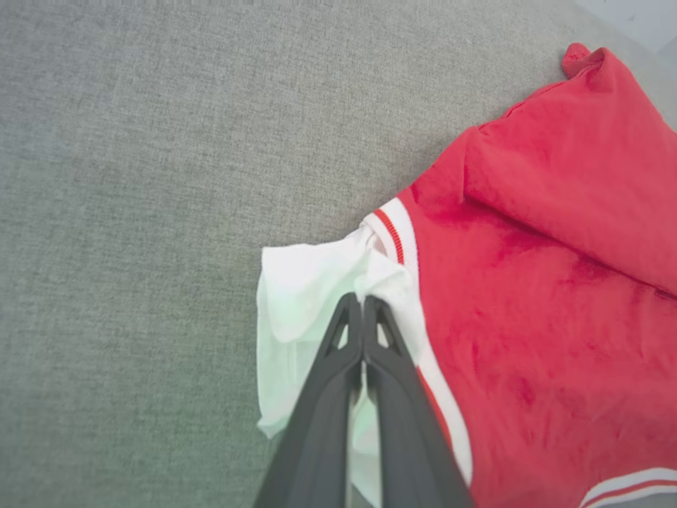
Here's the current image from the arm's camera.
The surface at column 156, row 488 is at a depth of 12.3 centimeters.
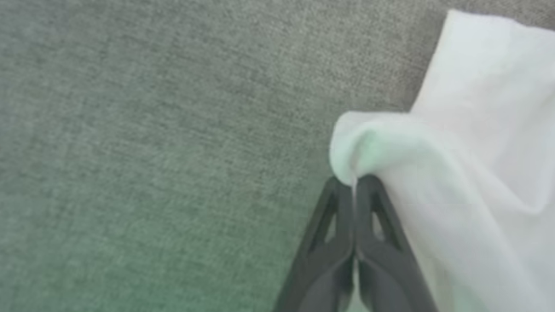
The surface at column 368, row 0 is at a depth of 10.4 centimeters.
